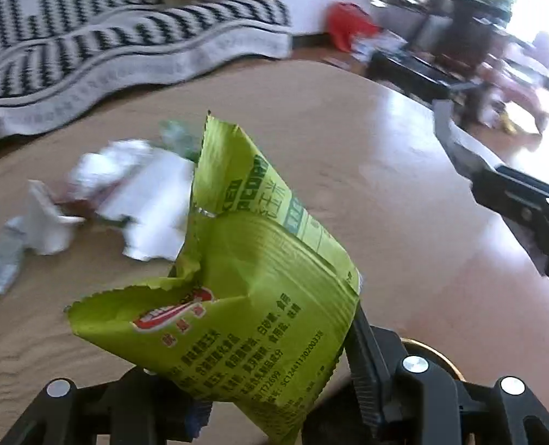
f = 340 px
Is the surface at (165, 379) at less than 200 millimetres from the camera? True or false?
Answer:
true
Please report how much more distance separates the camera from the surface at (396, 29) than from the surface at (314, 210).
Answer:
1942 millimetres
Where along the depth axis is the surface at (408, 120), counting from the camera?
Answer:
469 millimetres
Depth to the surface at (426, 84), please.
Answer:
1110 millimetres
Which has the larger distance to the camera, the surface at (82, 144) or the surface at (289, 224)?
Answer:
the surface at (82, 144)
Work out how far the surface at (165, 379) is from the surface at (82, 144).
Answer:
450 millimetres
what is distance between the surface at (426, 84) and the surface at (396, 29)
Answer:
1611 millimetres
